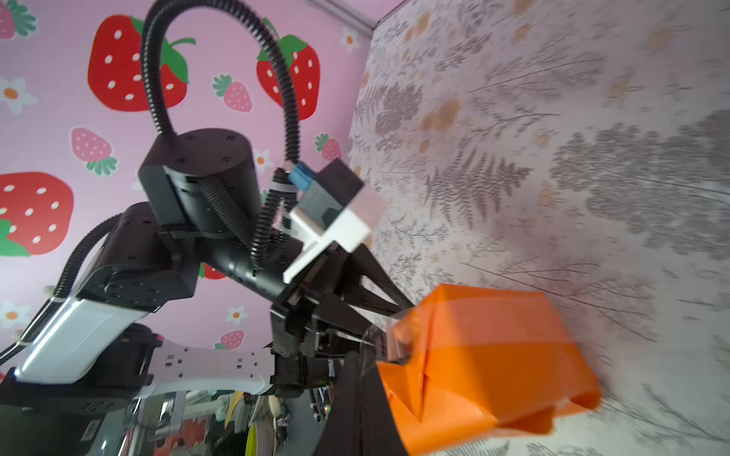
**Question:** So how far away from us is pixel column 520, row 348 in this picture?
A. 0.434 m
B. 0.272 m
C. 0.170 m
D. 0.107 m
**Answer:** C. 0.170 m

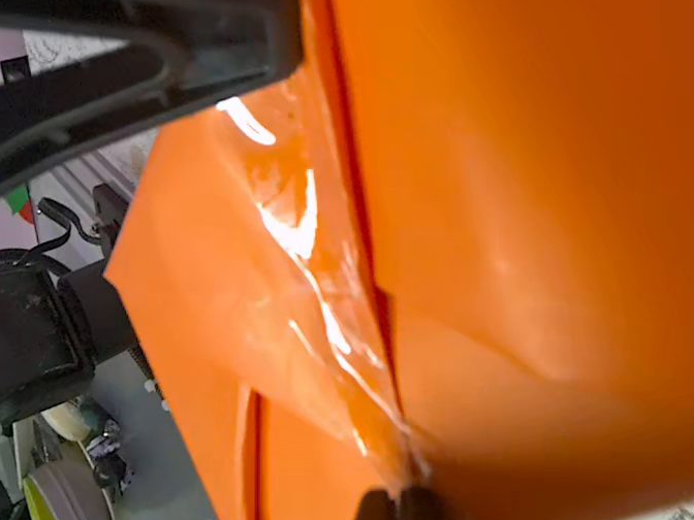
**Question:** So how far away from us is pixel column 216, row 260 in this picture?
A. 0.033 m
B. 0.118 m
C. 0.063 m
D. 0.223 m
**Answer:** B. 0.118 m

